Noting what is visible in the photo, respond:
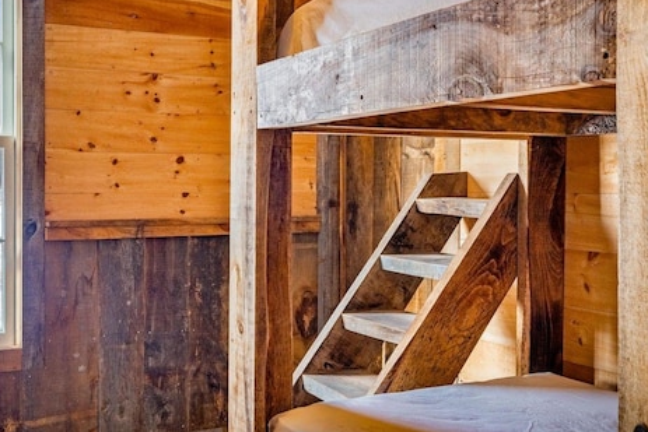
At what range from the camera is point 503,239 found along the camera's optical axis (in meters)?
2.33

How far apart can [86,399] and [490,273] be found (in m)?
1.79

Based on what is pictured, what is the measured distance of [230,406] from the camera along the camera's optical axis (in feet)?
6.66

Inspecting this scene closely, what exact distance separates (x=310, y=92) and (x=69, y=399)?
2.07 meters

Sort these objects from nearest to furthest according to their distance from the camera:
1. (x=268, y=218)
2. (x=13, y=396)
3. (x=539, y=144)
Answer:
(x=268, y=218)
(x=539, y=144)
(x=13, y=396)

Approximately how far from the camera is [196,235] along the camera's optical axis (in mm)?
3362

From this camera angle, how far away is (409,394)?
6.78 feet

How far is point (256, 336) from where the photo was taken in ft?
6.16

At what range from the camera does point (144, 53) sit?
10.7ft

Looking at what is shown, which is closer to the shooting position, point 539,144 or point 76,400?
point 539,144

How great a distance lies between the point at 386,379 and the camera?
211cm

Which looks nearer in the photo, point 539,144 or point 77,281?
point 539,144

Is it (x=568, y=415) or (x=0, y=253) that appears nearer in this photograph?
(x=568, y=415)

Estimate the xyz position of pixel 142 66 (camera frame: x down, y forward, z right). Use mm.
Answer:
(-612, 3248, -743)

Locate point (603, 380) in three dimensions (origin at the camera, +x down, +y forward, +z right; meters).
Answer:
(0.47, 2.29, 0.79)

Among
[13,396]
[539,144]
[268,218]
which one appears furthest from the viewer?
[13,396]

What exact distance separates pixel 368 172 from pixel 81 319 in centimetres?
137

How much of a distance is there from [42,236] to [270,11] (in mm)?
1667

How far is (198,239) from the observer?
3384 mm

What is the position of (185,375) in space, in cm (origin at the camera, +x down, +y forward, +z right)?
(68, 339, -59)

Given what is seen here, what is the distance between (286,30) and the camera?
181 cm

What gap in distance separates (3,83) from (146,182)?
665 millimetres

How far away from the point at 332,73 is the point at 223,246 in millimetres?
1979
